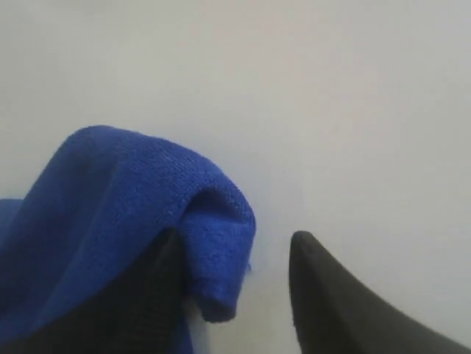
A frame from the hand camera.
Operator: how far away is the blue towel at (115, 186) from the camera in this shot
A: 24.2 centimeters B: 11.6 centimeters C: 16.7 centimeters D: 35.0 centimeters
Robot: B
Operator: the move, not forward, that aims the claw at the blue towel?
A: 3.7 centimeters to the right, 2.4 centimeters down B: 3.7 centimeters to the left, 2.4 centimeters down C: 3.7 centimeters to the left, 2.4 centimeters up D: 3.7 centimeters to the right, 2.4 centimeters up
Robot: C
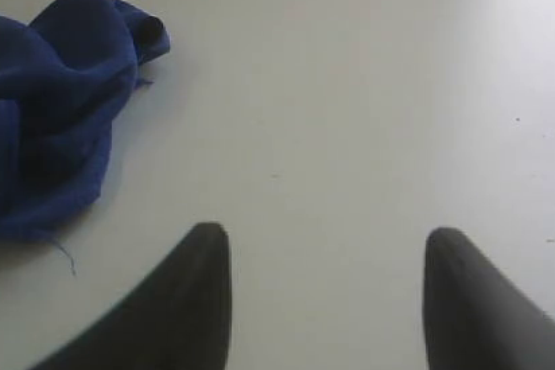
Operator: how far away is the blue towel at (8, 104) from the camera in this shot
A: 31.7 centimeters B: 46.7 centimeters
Robot: A
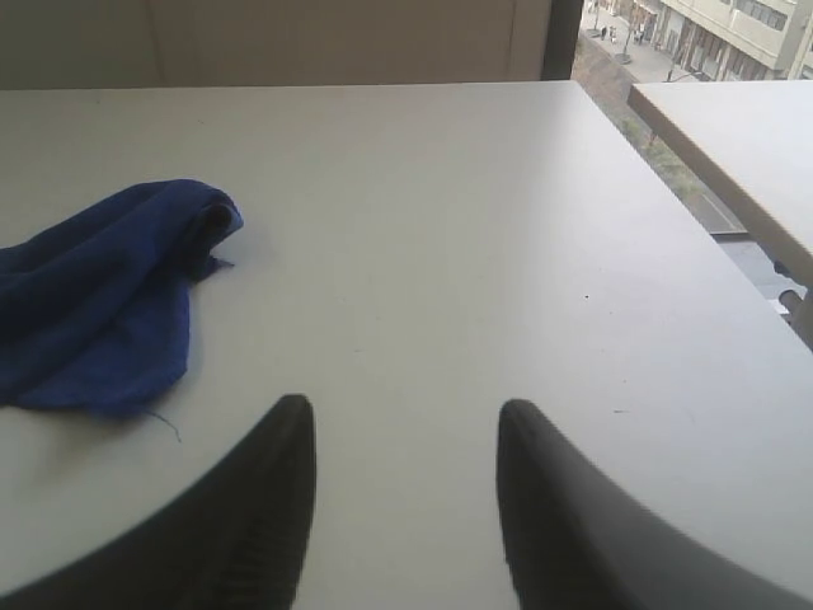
Operator: how far away is the blue towel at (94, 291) from the camera in this shot
A: 17.1 centimeters B: 8.1 centimeters C: 36.3 centimeters
Robot: C
